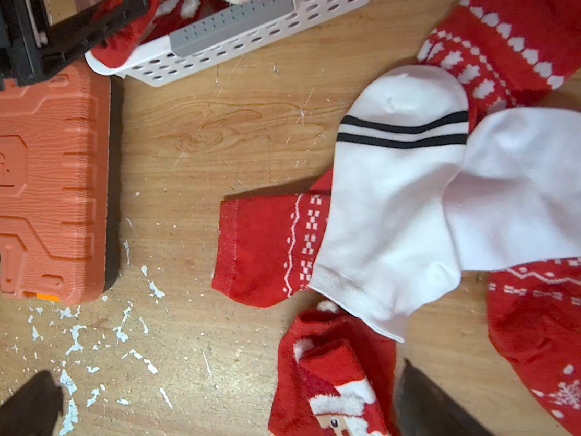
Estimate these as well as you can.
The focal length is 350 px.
What is the direct line distance between the red snowflake sock at <553, 344> and the spot at <330, 369>? Reply in plain English.
I get 0.126 meters.
I wonder if the red snowflake sock at <553, 344> is further away from the camera than the spot at <486, 395>.
No.
How far off is the spot at <307, 280> from whoever took this picture? Reply in plain English.
It's roughly 0.259 meters from the lens.
What's the as-the-crow-flies distance from the spot at <307, 280> to the spot at <306, 178>? Reply in plain English.
Around 0.076 meters, point to point.
Check whether the distance from the camera to the spot at <306, 178> is below 0.42 meters.
Yes.
Checking: how far is the spot at <362, 373> from my camera right now? Reply in plain English.
About 0.251 meters.
What's the distance from my viewpoint to the spot at <22, 167>? Reply in plain English.
Its depth is about 0.260 meters.
From this vantage point, how far off is the spot at <412, 363>? Reply in plain English.
0.286 meters or so.
